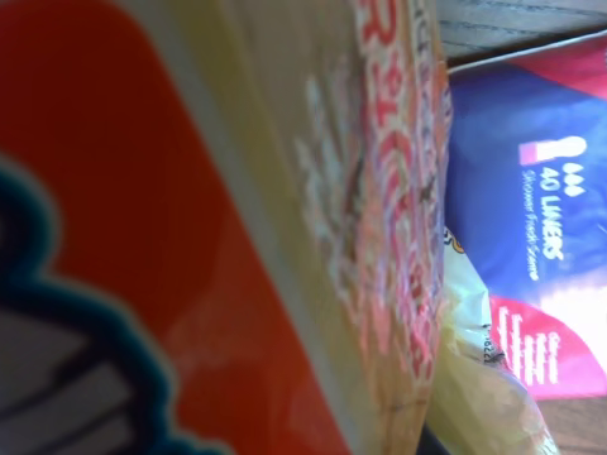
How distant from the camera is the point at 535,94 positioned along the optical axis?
0.112m

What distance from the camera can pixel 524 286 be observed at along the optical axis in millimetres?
133

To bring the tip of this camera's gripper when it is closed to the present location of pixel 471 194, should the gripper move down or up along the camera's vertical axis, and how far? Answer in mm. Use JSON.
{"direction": "up", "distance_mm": 44}

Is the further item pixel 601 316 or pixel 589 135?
pixel 601 316

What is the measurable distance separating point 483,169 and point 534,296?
48mm

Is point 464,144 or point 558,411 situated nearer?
point 464,144

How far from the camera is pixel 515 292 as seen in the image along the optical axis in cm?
13.5

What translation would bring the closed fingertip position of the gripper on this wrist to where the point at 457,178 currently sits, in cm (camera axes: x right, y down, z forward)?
(4.6, -4.9, 3.1)

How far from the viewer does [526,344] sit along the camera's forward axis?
14.4 cm

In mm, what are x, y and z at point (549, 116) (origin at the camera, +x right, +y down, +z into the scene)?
(69, -31, 112)

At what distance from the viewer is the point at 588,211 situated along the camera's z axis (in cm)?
11.8

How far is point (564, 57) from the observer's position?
114 mm

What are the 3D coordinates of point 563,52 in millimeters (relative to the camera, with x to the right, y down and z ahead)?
(75, -51, 116)

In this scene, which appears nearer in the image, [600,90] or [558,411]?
[600,90]

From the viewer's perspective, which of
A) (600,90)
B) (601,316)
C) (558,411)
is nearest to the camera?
(600,90)

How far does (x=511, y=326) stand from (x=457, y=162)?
0.063 metres

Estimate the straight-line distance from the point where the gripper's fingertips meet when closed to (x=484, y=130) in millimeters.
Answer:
84

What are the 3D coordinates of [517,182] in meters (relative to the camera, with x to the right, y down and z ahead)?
(0.064, -0.013, 0.120)

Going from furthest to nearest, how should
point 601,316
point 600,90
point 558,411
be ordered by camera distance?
point 558,411, point 601,316, point 600,90

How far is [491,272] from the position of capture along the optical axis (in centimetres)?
13.4

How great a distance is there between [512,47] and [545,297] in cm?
9.4

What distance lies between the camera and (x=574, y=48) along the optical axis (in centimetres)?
11.6

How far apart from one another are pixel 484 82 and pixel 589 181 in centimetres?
4.1

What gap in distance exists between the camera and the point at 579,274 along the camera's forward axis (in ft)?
0.416

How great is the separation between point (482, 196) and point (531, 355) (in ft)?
0.219

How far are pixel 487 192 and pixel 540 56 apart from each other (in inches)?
1.69
